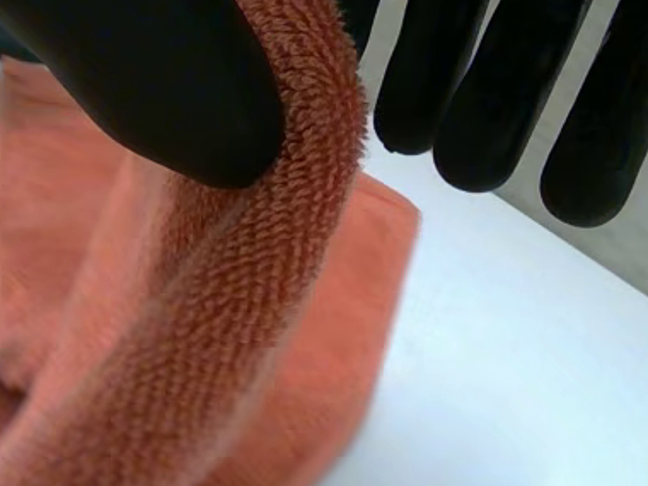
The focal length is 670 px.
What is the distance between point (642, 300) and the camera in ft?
2.170

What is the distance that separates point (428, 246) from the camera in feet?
1.858

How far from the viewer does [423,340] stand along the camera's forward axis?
1.472 feet

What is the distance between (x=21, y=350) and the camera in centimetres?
31.8

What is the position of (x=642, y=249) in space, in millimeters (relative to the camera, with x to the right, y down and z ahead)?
(328, 7, 669)

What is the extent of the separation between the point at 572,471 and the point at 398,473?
120mm

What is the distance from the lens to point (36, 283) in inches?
14.05

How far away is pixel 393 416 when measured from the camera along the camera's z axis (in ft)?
1.234

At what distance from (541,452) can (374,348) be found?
0.117 metres

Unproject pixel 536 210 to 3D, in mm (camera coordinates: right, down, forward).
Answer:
(235, -36, 726)

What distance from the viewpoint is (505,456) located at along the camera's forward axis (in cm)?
38.3

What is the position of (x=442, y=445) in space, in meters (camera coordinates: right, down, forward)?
(0.066, 0.111, 0.372)

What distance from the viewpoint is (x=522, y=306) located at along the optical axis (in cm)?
54.2

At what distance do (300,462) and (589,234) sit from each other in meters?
0.487

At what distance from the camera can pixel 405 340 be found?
440 mm

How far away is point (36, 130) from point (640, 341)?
1.688 ft

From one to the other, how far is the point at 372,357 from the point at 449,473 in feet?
0.277
